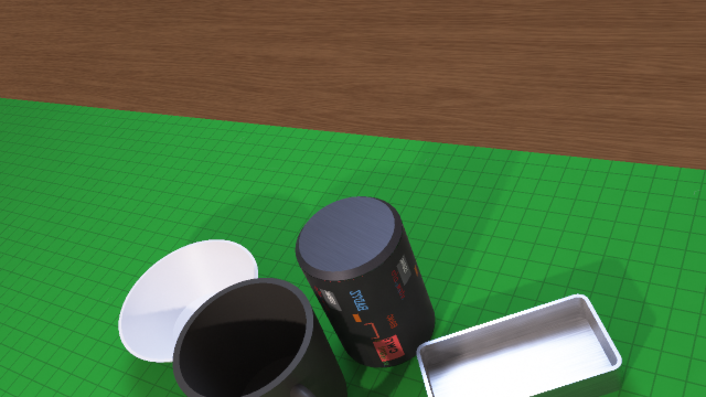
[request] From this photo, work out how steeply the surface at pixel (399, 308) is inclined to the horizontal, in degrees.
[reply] 90
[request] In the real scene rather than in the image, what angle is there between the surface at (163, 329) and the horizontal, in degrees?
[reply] 49
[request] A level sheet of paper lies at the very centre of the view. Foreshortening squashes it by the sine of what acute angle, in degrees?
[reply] 41
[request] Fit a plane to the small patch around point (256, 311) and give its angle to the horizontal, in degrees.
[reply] 87
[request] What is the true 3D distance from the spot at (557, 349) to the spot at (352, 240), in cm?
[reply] 16.0
